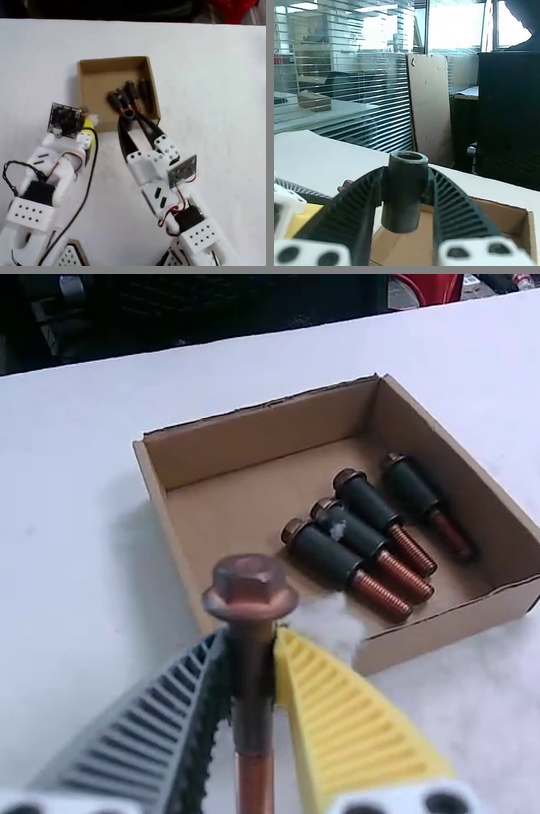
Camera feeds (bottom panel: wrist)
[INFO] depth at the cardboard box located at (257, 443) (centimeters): 30.4
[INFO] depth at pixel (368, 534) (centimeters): 25.3
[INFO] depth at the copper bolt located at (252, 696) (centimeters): 12.0
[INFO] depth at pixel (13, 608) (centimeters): 27.4
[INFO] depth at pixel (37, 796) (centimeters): 7.4
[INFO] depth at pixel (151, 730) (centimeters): 9.4
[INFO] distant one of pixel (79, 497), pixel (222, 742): pixel (79, 497)
